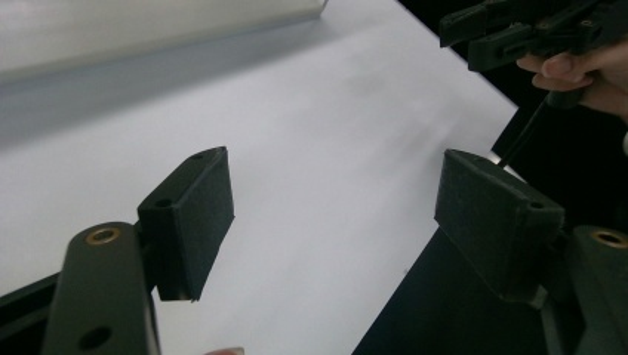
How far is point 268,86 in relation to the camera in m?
0.318

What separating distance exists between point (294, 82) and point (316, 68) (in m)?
0.042

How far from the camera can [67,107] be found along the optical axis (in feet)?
0.734

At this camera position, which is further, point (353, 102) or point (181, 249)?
point (353, 102)

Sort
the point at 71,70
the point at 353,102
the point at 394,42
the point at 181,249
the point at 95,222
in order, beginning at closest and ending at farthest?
the point at 181,249
the point at 95,222
the point at 71,70
the point at 353,102
the point at 394,42

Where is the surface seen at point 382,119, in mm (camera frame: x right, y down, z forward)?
(78, -67, 367)

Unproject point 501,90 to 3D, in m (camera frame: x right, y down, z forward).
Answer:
(0.326, -0.151, 0.556)

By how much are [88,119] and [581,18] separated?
0.350 metres

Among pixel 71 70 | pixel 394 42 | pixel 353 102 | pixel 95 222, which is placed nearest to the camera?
pixel 95 222

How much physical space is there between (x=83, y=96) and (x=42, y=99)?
24 mm

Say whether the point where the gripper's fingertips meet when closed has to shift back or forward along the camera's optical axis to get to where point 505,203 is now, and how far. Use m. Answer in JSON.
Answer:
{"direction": "back", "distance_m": 0.031}

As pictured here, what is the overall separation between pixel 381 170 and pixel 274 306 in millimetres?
171

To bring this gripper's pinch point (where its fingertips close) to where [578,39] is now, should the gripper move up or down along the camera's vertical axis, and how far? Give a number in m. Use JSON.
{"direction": "up", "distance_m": 0.087}

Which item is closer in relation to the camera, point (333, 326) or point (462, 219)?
point (462, 219)

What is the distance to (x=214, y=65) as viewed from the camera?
30.1cm

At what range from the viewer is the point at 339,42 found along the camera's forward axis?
1.359 ft

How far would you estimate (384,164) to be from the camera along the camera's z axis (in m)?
0.328

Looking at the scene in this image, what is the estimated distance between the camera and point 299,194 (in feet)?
0.874

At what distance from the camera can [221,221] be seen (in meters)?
0.099

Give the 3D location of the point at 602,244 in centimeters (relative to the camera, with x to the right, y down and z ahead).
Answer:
(5.8, 1.4, 6.5)

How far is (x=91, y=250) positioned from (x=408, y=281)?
0.805 feet

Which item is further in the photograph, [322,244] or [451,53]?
[451,53]

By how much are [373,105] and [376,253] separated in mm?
183

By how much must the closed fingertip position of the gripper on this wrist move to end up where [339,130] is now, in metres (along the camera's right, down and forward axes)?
(0.021, -0.043, 0.219)

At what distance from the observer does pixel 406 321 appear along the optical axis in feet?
0.804

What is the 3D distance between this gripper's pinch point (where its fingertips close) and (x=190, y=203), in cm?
4.7

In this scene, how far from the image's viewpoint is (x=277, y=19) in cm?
37.2
